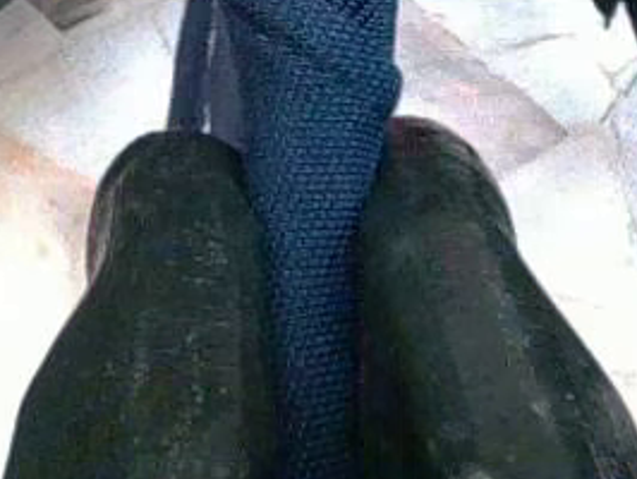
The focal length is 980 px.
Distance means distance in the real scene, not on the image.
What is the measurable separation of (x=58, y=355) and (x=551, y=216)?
0.813m

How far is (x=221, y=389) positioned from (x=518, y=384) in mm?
18

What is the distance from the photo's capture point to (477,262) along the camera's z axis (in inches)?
2.72

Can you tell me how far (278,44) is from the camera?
0.078 metres

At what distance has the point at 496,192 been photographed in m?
0.081

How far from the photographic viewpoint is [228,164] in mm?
81

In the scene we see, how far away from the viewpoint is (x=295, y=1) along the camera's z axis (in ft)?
0.253

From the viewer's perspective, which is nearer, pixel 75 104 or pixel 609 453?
pixel 609 453

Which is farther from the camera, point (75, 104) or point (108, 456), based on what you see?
point (75, 104)

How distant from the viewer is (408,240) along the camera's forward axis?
0.072 meters

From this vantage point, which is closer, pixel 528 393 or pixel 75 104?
pixel 528 393

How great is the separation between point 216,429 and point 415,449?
0.012m

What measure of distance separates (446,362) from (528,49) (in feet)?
2.875

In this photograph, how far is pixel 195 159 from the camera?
0.080 m

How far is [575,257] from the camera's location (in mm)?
836

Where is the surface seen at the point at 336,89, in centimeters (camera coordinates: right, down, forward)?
(0.1, -1.2, 7.7)

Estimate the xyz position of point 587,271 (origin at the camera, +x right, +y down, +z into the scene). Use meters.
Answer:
(0.219, 0.024, 0.832)

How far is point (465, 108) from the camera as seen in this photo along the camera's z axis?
0.882m

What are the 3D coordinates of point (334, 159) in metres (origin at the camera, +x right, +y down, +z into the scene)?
(0.001, -0.006, 0.078)

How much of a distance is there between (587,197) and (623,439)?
0.819m
